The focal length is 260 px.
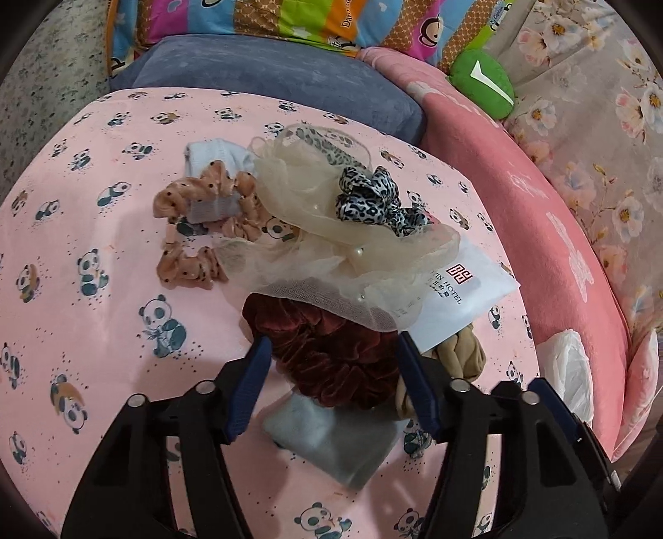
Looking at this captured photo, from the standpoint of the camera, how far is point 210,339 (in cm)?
13.3

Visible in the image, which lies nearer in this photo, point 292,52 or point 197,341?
point 197,341

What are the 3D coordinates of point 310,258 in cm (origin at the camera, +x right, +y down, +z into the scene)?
(-1.1, -0.5, 12.7)

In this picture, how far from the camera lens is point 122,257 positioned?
0.428 feet

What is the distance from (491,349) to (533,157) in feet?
3.772

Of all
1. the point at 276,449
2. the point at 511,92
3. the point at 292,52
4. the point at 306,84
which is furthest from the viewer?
the point at 511,92

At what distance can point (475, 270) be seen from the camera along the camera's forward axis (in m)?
0.167

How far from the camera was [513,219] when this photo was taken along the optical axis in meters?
0.418

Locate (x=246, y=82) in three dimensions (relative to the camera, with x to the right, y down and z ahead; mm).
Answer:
(-156, -339, 353)

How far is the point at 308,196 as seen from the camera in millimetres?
124

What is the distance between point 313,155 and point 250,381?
0.112 metres

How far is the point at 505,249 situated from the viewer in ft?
1.461

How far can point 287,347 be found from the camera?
4.94 inches

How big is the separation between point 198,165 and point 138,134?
0.528 feet

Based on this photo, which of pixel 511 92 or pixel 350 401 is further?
pixel 511 92

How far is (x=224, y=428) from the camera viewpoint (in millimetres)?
61

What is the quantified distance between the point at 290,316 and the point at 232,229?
7.1cm
